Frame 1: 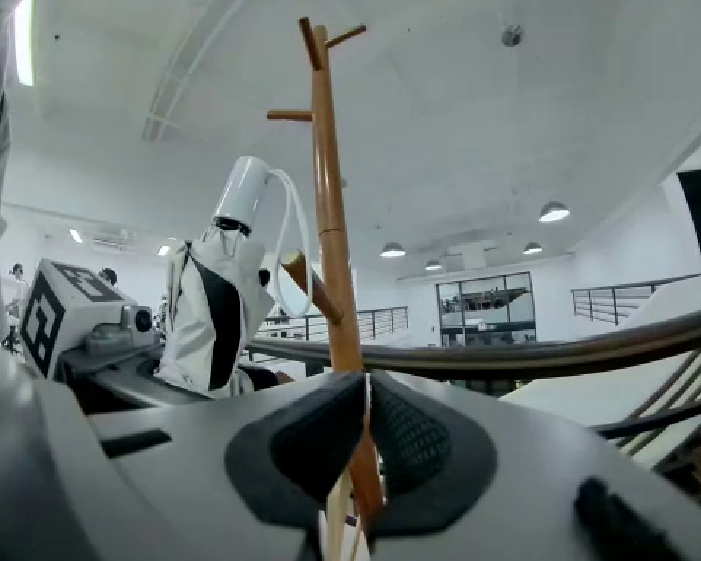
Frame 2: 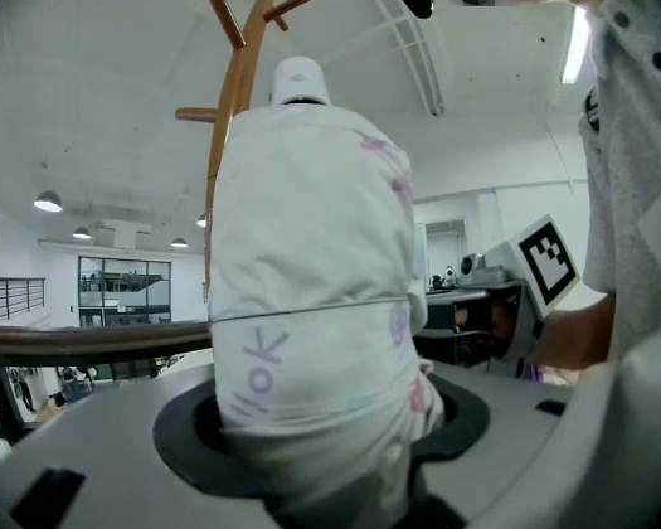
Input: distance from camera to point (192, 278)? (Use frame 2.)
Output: 5.26 m
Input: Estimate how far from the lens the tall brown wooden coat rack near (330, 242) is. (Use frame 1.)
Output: 0.23 m
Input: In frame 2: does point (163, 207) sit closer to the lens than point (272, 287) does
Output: no
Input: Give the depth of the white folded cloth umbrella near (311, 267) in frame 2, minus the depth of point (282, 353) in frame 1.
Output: -0.79 m
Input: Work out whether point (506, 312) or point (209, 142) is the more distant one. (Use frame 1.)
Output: point (506, 312)
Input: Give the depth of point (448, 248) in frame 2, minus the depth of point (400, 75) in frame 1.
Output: 2.49 m
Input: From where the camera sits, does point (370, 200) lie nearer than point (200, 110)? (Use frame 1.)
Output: no
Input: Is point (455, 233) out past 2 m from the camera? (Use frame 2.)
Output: yes
